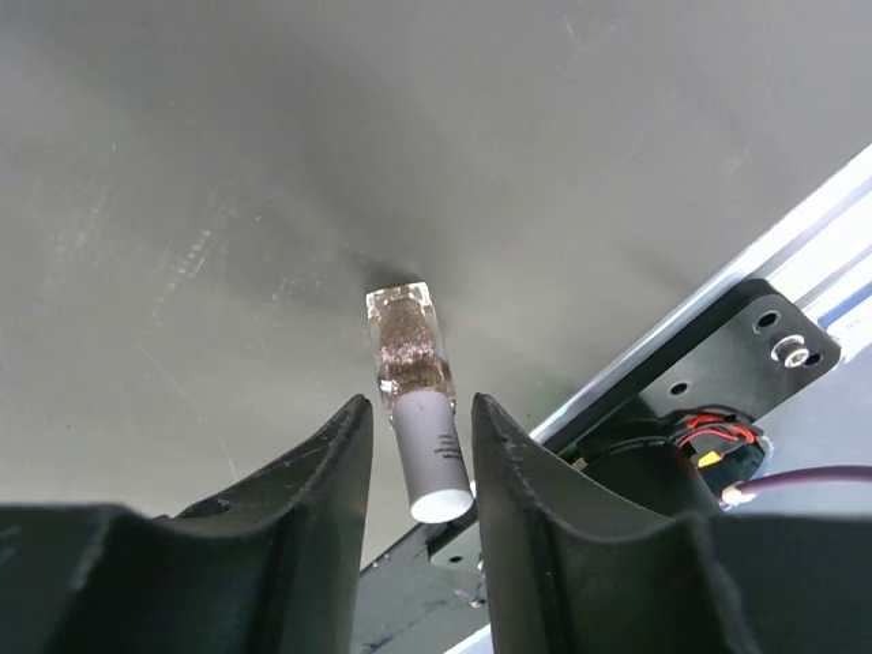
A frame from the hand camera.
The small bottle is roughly 1.9 cm across.
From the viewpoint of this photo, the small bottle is 14.2 cm away.
